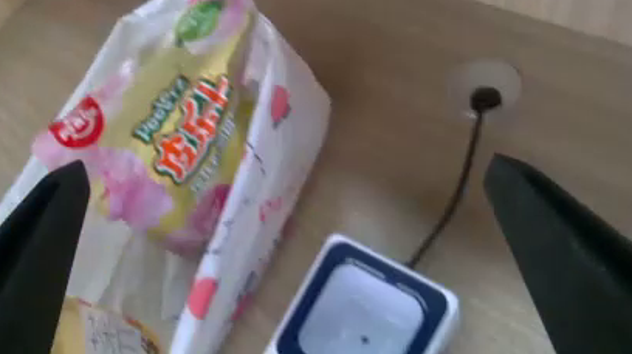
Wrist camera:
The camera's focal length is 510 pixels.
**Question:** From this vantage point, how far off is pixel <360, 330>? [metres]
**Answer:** 0.328 metres

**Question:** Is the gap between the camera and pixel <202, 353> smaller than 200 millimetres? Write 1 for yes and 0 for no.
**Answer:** 0

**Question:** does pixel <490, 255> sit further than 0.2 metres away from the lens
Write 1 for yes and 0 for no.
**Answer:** 1

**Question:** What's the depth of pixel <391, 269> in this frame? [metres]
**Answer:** 0.338 metres

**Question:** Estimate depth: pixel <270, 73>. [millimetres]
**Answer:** 355 millimetres

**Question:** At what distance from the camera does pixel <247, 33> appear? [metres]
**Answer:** 0.353 metres

